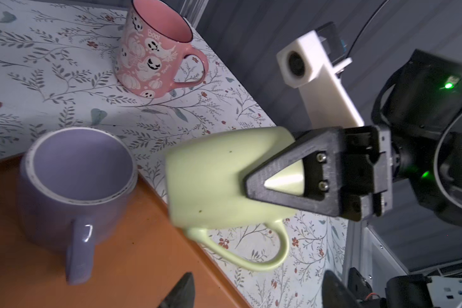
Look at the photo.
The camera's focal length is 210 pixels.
Q1. After a horizontal flip of the picture, would the purple mug at x=78, y=178 sit further to the left or right than the red mug at x=157, y=33?
A1. Right

Q2. To tow the red mug at x=157, y=33 further from the centre of the photo, which side of it should the rope be tied to, right or left?
A2. Left

Q3. Which direction, left or right, is a sideways-moving arm going if it passes over the purple mug at x=78, y=178 before the green mug at x=208, y=163?
A3. Right

Q4. If the red mug at x=157, y=33 and the purple mug at x=78, y=178 were lined up directly in front of the lens without changing how far each is from it, which would stay fully visible, the purple mug at x=78, y=178 or the red mug at x=157, y=33?
A4. The purple mug

Q5. If the red mug at x=157, y=33 were perfectly sharp in this shot, would any blur on the purple mug at x=78, y=178 come from it being in front of the focus or behind the focus?
A5. In front of the focus

